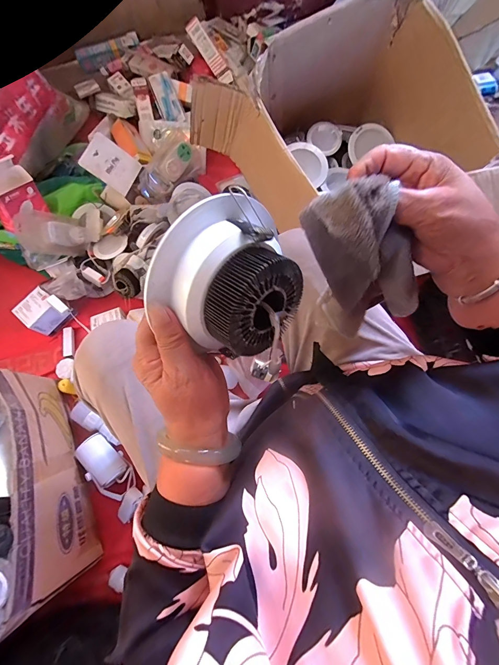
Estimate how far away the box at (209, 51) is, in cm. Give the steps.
Edge pixels: (189, 21), (230, 84)
Physical size ~ 23.5 cm
Apparent size = sqrt((230 - 189)**2 + (84 - 21)**2) = 75 px
Focal length ~ 320 px
Distance from the camera = focal length * physical size / apparent size = 320 * 23.5 / 75 = 100.3 cm
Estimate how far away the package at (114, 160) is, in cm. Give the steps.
Edge pixels: (86, 147), (135, 180)
Physical size ~ 15.0 cm
Apparent size = sqrt((135 - 86)**2 + (180 - 147)**2) = 59 px
Distance from the camera = focal length * physical size / apparent size = 320 * 15.0 / 59 = 81.4 cm
